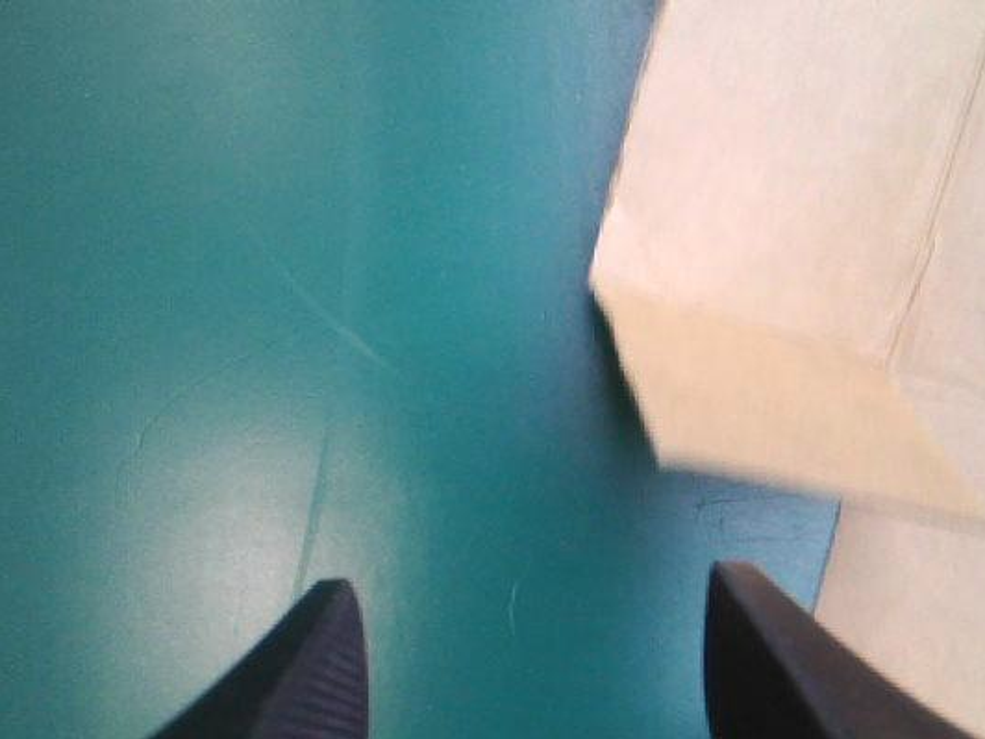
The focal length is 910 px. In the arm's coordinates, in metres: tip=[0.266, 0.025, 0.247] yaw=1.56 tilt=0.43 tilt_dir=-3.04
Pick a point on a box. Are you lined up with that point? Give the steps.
Box: pixel (789, 389)
Where the gripper would land: (558, 532)
Offset right in the picture: about 0.074 m
Offset up in the picture: about 0.043 m
Picture right, in the arm's axes = (cos(yaw), sin(yaw)) = (cos(1.56), sin(1.56)) = (0.011, 1.000)
Picture up, in the arm's axes = (-sin(yaw), cos(yaw)) = (-1.000, 0.011)
Move = offset right * picture right + offset up * picture up = 0.074 * (0.011, 1.000) + 0.043 * (-1.000, 0.011) = (-0.042, 0.074) m
Target = tip + move = (0.266, 0.025) + (-0.042, 0.074) = (0.224, 0.099) m
Distance to move = sqrt((-0.042)^2 + 0.074^2) = 0.085 m
Lined up (within 0.02 m)? 0.085 >= 0.02, so no
